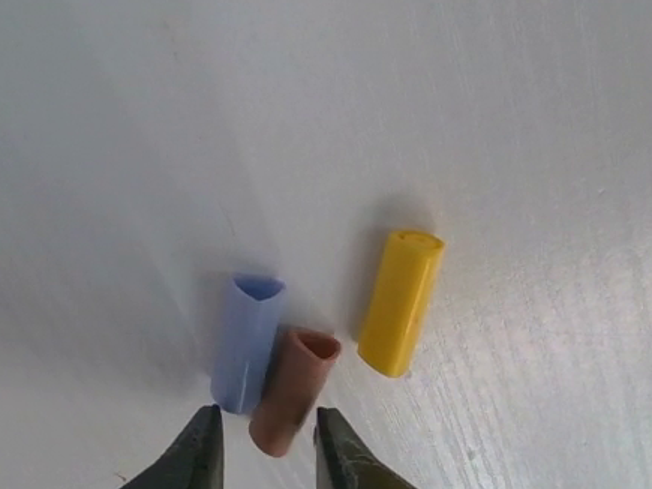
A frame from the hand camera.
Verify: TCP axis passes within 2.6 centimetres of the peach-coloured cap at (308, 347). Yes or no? yes
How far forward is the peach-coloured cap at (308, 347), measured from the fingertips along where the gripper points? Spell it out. one centimetre
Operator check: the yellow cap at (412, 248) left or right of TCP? right
